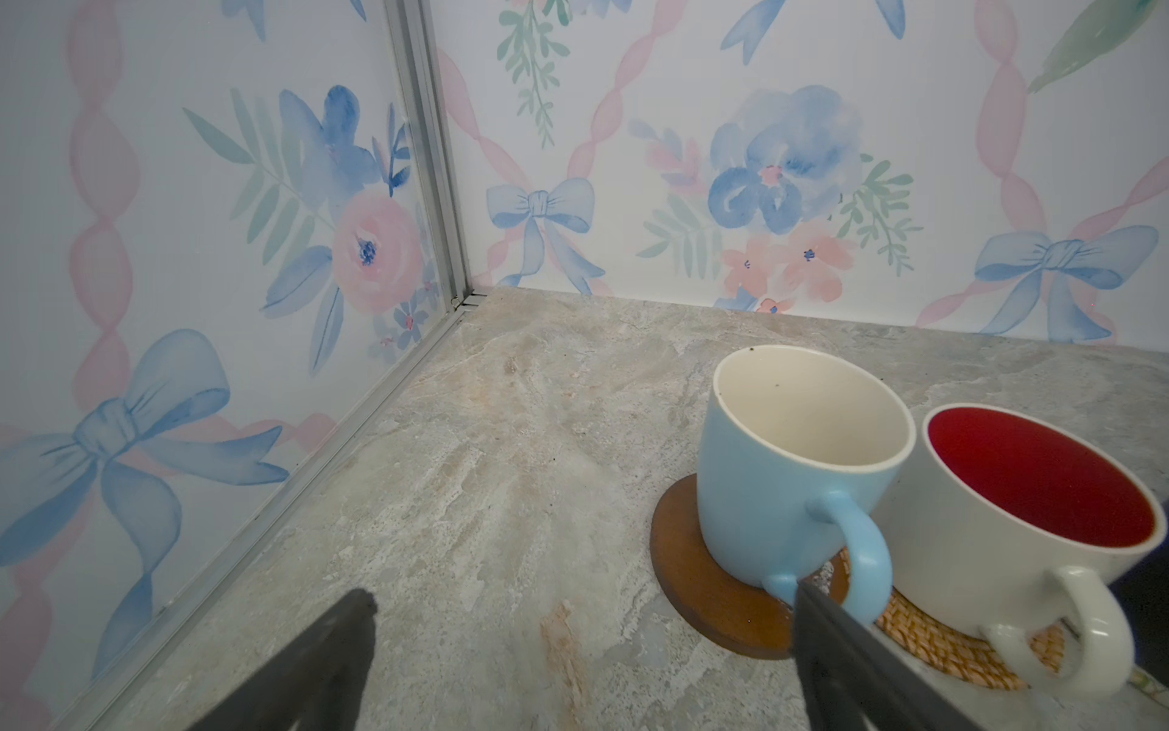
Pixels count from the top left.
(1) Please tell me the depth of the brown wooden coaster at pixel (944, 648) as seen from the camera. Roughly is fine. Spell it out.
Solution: Two hundred ten millimetres
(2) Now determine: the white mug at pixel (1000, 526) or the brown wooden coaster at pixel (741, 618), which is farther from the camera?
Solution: The brown wooden coaster
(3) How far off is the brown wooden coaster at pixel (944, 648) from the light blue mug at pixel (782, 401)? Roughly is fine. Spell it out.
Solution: One hundred forty millimetres
